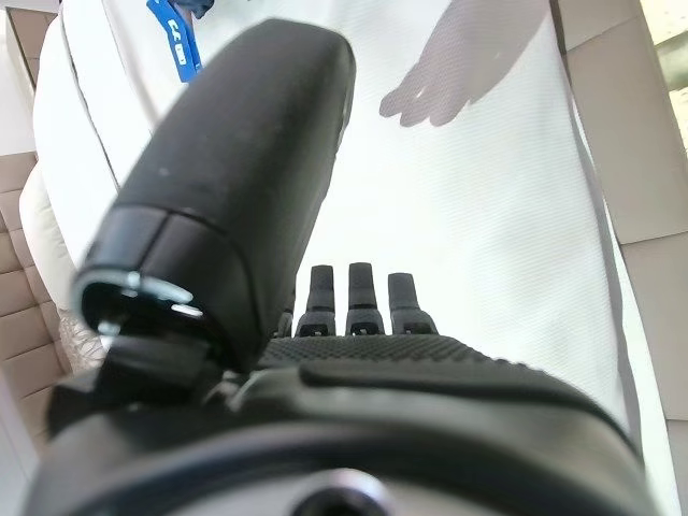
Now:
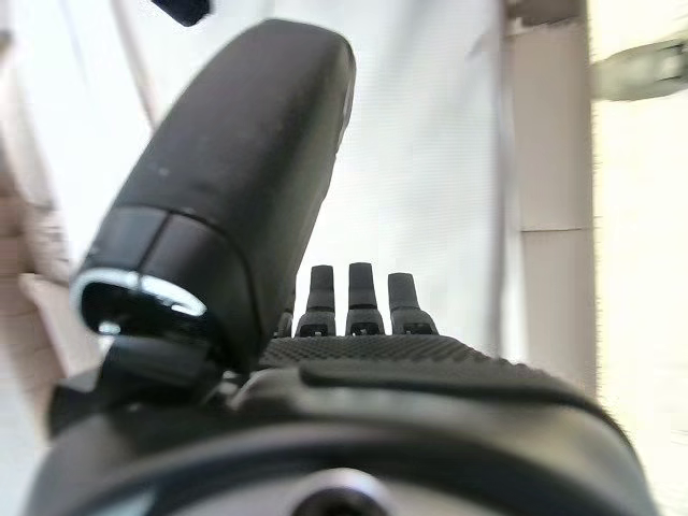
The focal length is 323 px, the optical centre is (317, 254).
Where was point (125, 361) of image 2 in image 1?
on the gripper
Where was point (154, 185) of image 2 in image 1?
on the gripper
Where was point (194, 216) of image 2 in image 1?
on the gripper
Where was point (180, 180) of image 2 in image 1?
on the gripper
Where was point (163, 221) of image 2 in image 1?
on the gripper
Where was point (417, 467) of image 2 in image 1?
on the gripper
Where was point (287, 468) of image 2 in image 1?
on the gripper
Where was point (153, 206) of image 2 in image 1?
on the gripper
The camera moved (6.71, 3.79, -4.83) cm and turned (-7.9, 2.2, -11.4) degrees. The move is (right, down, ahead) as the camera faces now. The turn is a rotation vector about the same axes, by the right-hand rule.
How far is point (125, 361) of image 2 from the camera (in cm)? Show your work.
Same point in image 1: it moves with the camera, so can't triangulate
Estimated depth ≈ 5.5 cm
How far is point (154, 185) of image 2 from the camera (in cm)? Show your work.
Same point in image 1: it moves with the camera, so can't triangulate
Estimated depth ≈ 5.7 cm
